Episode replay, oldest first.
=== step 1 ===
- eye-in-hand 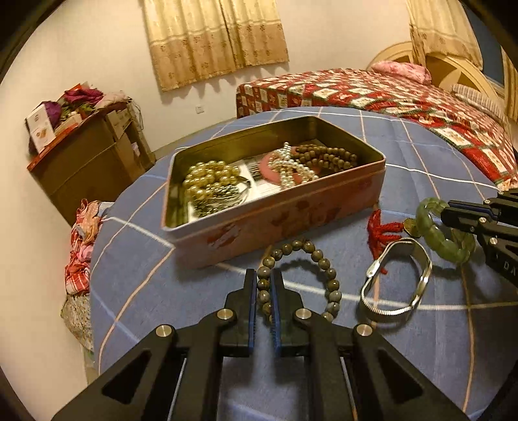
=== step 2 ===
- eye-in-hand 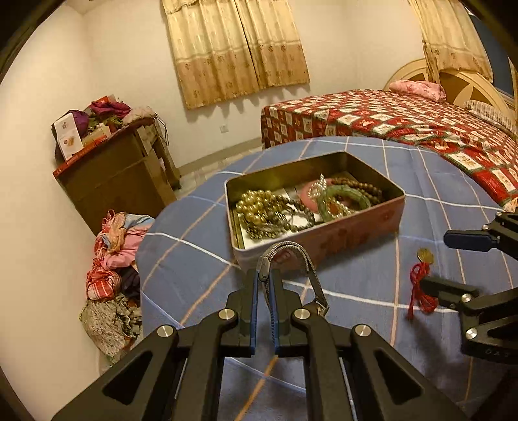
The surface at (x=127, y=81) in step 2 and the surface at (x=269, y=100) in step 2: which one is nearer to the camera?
Of the surface at (x=127, y=81) in step 2 and the surface at (x=269, y=100) in step 2, the lower depth value goes to the surface at (x=127, y=81) in step 2.
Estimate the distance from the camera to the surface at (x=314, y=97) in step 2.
Along the camera's viewing axis, the surface at (x=314, y=97) in step 2 is 128.7 cm out.
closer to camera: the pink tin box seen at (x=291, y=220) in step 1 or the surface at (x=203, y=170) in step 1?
Of the pink tin box seen at (x=291, y=220) in step 1 and the surface at (x=203, y=170) in step 1, nearest the camera position is the pink tin box seen at (x=291, y=220) in step 1.
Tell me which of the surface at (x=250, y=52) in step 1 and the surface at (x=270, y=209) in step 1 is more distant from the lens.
Comparing how far the surface at (x=250, y=52) in step 1 and the surface at (x=270, y=209) in step 1 are from the camera, the farther is the surface at (x=250, y=52) in step 1.
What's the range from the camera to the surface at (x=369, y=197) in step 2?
Looking through the camera, the surface at (x=369, y=197) in step 2 is about 22.7 cm away.
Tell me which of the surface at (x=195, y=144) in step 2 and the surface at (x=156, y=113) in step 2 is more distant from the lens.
Depth comparison of the surface at (x=195, y=144) in step 2 and the surface at (x=156, y=113) in step 2: the farther is the surface at (x=195, y=144) in step 2.
